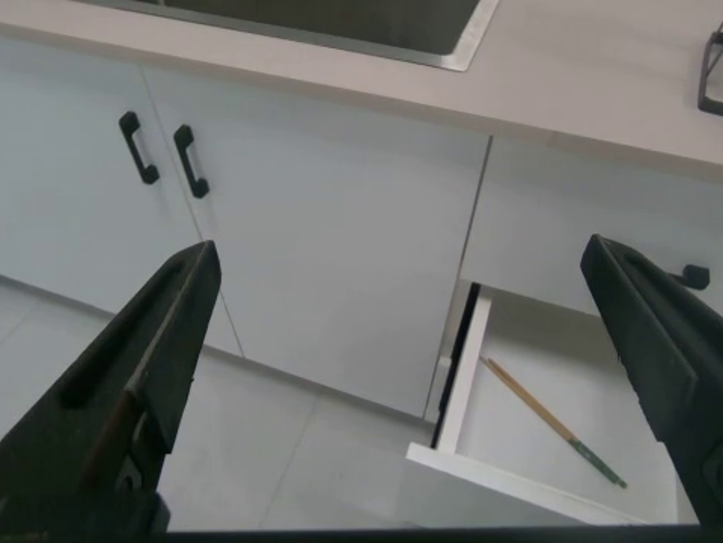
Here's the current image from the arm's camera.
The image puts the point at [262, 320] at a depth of 84 centimetres.
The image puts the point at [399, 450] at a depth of 97 centimetres.
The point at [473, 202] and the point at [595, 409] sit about 38 centimetres from each other.
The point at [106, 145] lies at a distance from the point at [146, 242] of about 18 centimetres.
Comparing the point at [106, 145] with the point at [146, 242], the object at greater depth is the point at [146, 242].
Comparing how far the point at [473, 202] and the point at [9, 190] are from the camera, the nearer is the point at [473, 202].
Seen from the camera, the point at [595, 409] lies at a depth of 68 centimetres.
